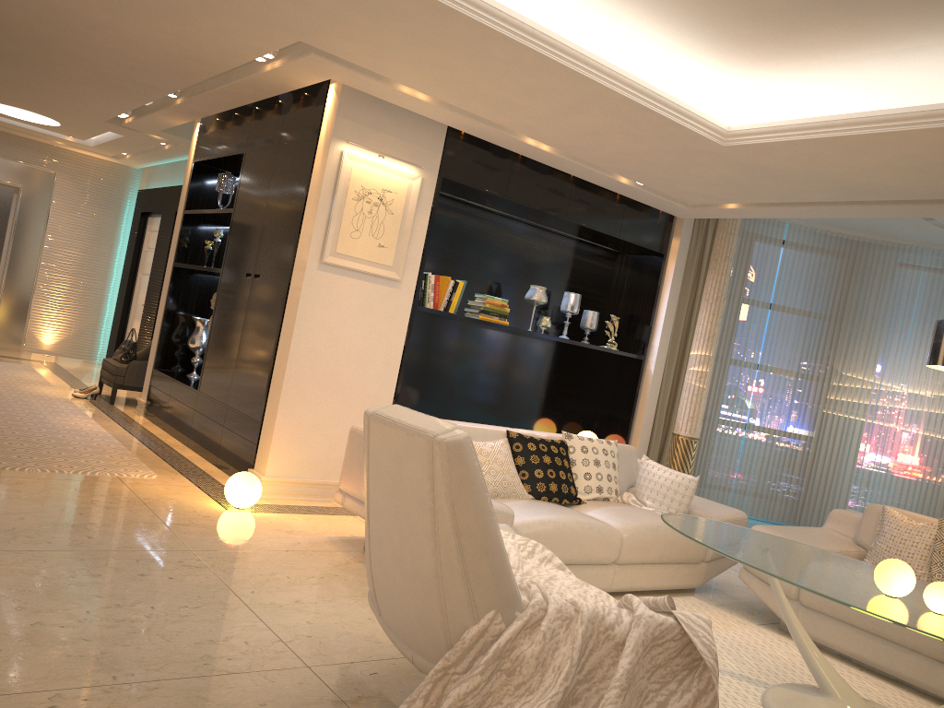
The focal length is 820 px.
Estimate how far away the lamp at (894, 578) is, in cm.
314.1
